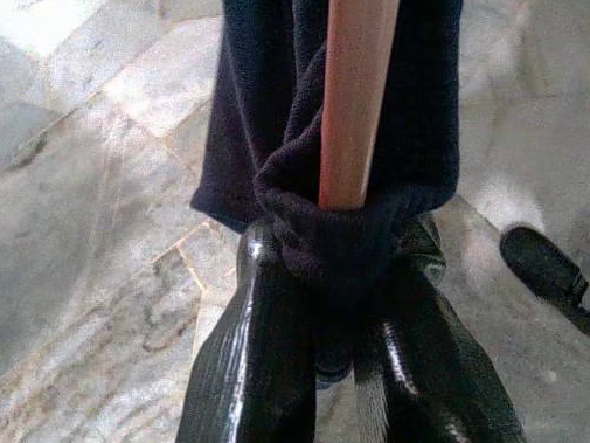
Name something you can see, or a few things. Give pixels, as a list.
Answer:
- pink hanger (361,70)

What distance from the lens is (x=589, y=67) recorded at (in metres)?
0.759

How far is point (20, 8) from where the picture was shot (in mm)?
893

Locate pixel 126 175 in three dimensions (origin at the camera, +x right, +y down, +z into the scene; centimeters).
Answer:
(-28.9, -7.8, 81.0)

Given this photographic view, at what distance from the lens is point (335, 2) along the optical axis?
0.182ft

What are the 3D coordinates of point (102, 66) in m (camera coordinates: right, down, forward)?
(-0.350, -0.282, 0.854)

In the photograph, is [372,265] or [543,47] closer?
[372,265]

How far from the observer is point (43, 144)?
0.842 meters

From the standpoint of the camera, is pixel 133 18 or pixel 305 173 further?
pixel 133 18

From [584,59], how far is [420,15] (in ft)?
2.824

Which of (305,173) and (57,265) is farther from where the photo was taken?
(57,265)

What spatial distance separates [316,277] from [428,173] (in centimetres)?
2.4

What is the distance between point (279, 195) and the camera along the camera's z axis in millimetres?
73

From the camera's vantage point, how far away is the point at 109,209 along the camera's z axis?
31.61 inches

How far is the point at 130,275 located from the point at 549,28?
80.6 cm

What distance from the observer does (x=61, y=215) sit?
0.813 metres

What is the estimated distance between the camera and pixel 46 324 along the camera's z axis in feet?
2.557

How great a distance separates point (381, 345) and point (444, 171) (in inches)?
1.16
